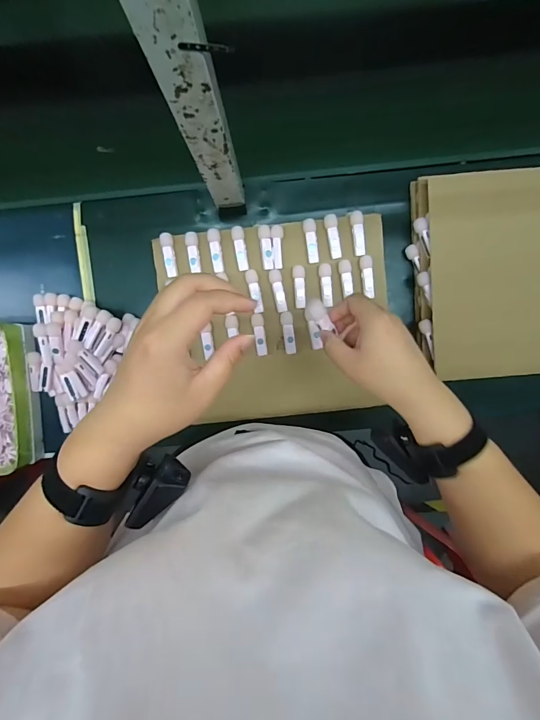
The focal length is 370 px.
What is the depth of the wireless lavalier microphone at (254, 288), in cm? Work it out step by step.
Edges: (249, 269), (259, 313)
Real size across the line of sight ≈ 6.9 cm
Size in the image = √((259 - 249)² + (313 - 269)²) = 45 px
Depth = focal length · real size / size in the image = 370 · 6.9 / 45 = 56.7 cm
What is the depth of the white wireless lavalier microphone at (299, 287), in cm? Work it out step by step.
Edges: (298, 265), (299, 309)
Real size across the line of sight ≈ 6.7 cm
Size in the image = √((299 - 298)² + (309 - 265)²) = 44 px
Depth = focal length · real size / size in the image = 370 · 6.7 / 44 = 56.3 cm
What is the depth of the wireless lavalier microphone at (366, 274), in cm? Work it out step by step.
Edges: (364, 255), (370, 298)
Real size across the line of sight ≈ 6.6 cm
Size in the image = √((370 - 364)² + (298 - 255)²) = 43 px
Depth = focal length · real size / size in the image = 370 · 6.6 / 43 = 56.8 cm
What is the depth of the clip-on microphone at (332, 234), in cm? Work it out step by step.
Edges: (330, 214), (337, 259)
Real size across the line of sight ≈ 6.9 cm
Size in the image = √((337 - 330)² + (259 - 214)²) = 46 px
Depth = focal length · real size / size in the image = 370 · 6.9 / 46 = 55.5 cm
